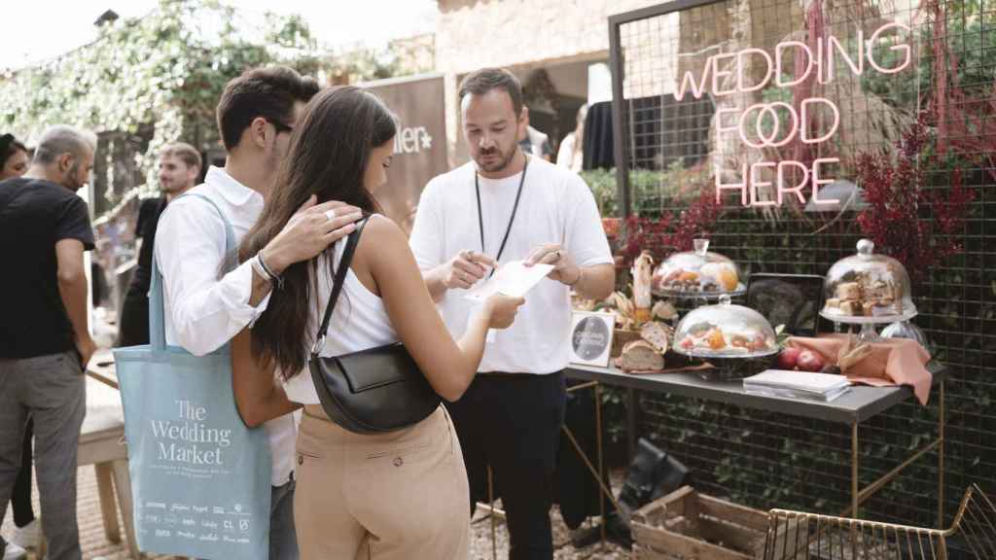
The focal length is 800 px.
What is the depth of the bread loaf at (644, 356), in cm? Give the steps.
Opposite edges: (618, 357), (664, 357)
Real size ≈ 18.6 cm
Size in the image = 664 - 618 = 46 px
Distance = focal length · real size / size in the image = 800 · 18.6 / 46 = 323.5 cm
